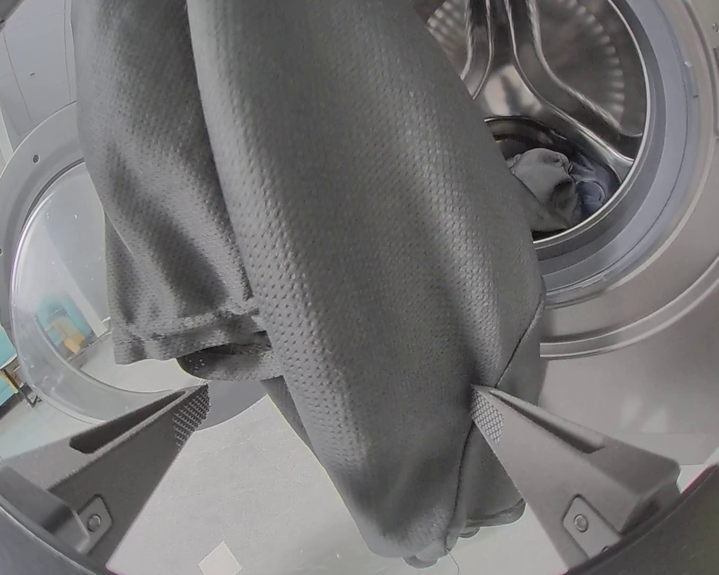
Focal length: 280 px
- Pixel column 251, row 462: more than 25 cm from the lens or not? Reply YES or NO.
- YES
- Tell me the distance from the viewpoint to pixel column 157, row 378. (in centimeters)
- Roughly 30.4 cm
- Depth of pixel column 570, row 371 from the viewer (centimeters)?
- Roughly 24.1 cm
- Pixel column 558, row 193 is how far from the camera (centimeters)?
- Roughly 26.6 cm
